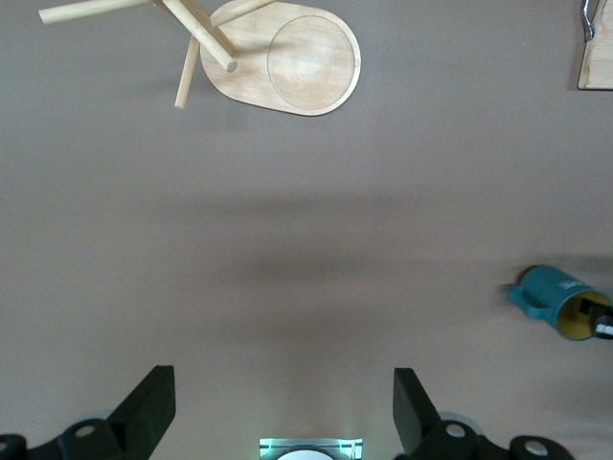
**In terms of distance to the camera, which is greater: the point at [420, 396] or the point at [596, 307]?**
point at [596, 307]

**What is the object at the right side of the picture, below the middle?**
A teal mug

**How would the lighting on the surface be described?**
Dim, with soft shadows

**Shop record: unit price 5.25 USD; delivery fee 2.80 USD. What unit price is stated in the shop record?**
The stated unit price is 5.25 USD.

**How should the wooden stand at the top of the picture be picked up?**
Grip one wooden peg gently

